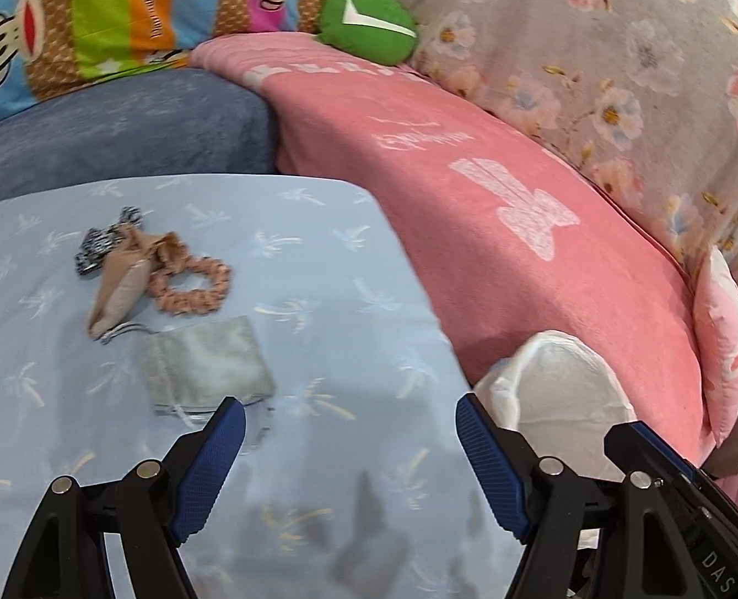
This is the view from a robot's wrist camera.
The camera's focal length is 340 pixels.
The point at (577, 315) appears at a camera distance of 38.3 cm.
In the real scene, the point at (423, 123) and the point at (226, 85) are separated by 46.1 cm, point to point.
The range from the camera to the point at (423, 123) is 61.7 cm.
The estimated depth of the point at (247, 438) from the camera is 21.2 cm.
The distance of the point at (419, 164) from the point at (405, 347) is about 29.5 cm.
The point at (226, 85) lies at roughly 62.4 cm from the camera.
The picture puts the point at (419, 164) at a depth of 47.1 cm.
